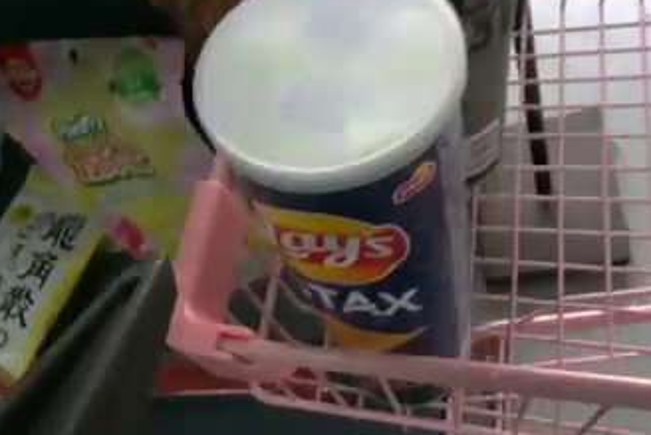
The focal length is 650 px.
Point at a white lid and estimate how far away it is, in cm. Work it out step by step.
Position in the image: (332, 60)
Endpoints: (196, 112), (462, 45)
Apparent size = √((462 - 196)² + (112 - 45)²) = 274 px
Real size ≈ 6.7 cm
Depth = focal length × real size / apparent size = 650 × 6.7 / 274 = 15.9 cm
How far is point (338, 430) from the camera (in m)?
0.867
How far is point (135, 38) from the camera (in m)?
0.382
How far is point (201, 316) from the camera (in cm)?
25.1
